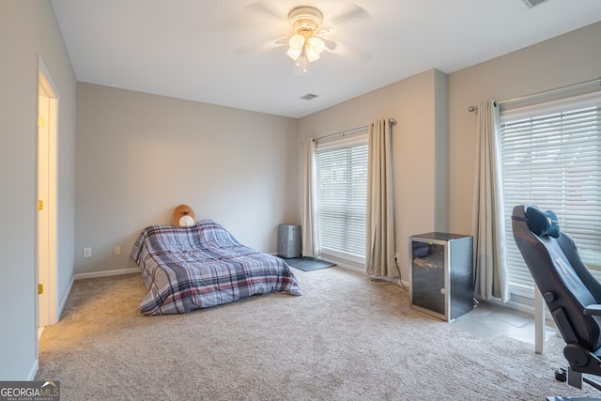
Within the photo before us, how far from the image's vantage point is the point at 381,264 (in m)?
3.98

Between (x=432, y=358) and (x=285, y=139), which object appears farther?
(x=285, y=139)

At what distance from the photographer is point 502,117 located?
10.3 ft

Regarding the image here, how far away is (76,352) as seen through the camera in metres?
2.20

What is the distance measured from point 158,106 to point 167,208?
153cm

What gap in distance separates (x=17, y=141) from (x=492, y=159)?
3771 millimetres

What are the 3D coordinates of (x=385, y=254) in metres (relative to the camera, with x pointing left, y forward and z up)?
(-1.12, 3.97, -0.70)

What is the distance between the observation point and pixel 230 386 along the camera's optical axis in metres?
1.83

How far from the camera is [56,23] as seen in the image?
255 centimetres

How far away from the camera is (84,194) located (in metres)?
4.00

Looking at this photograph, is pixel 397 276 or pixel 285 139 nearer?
pixel 397 276

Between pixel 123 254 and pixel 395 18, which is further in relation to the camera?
pixel 123 254

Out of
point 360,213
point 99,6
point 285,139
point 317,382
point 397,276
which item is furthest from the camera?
point 285,139

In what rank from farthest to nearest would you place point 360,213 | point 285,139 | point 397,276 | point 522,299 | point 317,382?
point 285,139 > point 360,213 > point 397,276 > point 522,299 > point 317,382

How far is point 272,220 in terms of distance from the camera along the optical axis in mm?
5574

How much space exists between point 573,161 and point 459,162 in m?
0.99

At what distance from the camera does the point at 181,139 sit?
15.3 feet

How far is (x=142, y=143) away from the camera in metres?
4.37

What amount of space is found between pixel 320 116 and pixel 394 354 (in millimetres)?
3975

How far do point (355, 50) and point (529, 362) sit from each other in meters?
2.85

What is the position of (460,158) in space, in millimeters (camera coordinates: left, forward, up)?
(-1839, 3463, 485)

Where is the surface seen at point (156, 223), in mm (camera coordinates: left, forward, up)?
(2149, 4496, -350)

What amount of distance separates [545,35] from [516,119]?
752 mm
